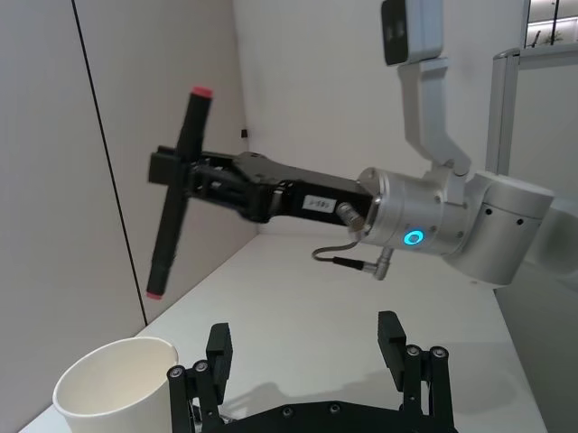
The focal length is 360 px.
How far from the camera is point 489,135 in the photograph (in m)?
0.68

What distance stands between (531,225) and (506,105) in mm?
487

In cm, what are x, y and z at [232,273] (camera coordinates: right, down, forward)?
(-11.4, 12.1, 69.7)

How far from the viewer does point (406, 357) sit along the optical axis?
148mm

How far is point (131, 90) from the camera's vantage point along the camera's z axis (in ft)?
1.64

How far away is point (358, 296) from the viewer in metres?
0.60

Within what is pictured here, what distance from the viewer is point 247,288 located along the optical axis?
0.64 m

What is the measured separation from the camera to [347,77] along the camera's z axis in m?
0.72

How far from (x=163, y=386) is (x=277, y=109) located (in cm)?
63.8

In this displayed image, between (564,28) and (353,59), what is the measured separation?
79.3cm

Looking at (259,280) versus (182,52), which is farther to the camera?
(259,280)

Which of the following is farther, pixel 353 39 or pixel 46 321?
pixel 353 39

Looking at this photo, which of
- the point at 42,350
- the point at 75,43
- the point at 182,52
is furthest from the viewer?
the point at 182,52

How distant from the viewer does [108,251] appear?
47.4 centimetres

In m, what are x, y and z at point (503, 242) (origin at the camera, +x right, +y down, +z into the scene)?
(0.159, 0.023, 0.265)

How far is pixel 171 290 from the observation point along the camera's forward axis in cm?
59.3

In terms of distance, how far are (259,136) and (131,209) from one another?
1.267 feet

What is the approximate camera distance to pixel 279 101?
0.78 meters

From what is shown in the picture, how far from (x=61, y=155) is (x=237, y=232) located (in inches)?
17.25

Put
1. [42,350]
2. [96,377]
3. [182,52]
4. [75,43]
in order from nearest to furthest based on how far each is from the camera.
1. [96,377]
2. [42,350]
3. [75,43]
4. [182,52]

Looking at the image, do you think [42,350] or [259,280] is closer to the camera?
[42,350]

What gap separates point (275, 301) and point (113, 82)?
40.5cm

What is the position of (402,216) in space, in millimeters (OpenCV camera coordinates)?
(79, 4, 252)
